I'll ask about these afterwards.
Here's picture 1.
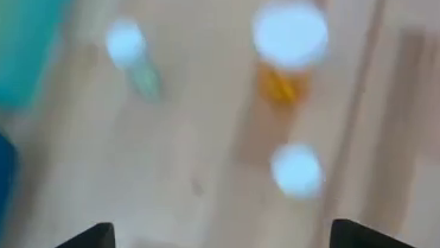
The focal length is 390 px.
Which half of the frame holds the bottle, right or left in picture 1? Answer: Left.
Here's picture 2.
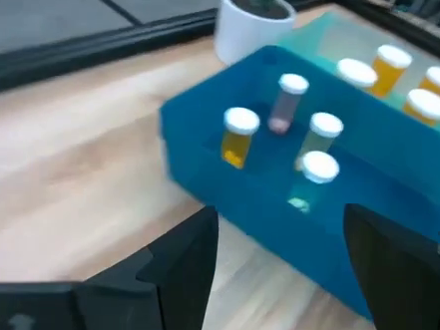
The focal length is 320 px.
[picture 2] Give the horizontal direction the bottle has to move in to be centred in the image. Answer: Left.
